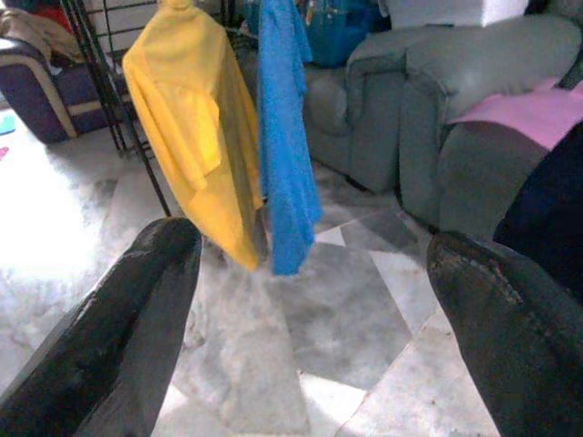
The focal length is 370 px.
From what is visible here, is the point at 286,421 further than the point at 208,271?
No

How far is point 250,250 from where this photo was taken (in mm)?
878

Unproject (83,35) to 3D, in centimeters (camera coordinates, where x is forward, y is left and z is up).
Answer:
(112.9, 65.5, 57.3)

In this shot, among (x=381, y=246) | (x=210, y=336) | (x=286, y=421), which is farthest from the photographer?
(x=381, y=246)

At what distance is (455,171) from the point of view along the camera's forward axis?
903 millimetres

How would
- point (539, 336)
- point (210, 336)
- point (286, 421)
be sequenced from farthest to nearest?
point (210, 336) → point (286, 421) → point (539, 336)

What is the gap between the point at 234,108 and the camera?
83.7 centimetres

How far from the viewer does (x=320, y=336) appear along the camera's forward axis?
92.1 cm

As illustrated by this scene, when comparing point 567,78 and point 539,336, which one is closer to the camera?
point 539,336

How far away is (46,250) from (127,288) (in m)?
1.439

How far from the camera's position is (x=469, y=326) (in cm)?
8.3

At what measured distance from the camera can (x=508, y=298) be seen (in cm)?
6.8

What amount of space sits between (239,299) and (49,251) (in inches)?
28.36

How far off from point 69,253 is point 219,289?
573 millimetres

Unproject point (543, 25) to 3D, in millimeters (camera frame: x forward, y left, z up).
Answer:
(1015, -701, 541)

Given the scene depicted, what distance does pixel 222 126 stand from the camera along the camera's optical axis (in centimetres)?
76.0

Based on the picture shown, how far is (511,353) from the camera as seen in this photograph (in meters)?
0.070

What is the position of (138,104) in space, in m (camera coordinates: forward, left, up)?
(0.520, 0.222, 0.163)

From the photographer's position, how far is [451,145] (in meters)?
0.883

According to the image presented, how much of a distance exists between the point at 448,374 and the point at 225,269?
0.661m

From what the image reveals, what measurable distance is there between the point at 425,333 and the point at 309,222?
408mm

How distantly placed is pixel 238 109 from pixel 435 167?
53.2cm

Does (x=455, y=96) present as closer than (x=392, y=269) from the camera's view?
Yes
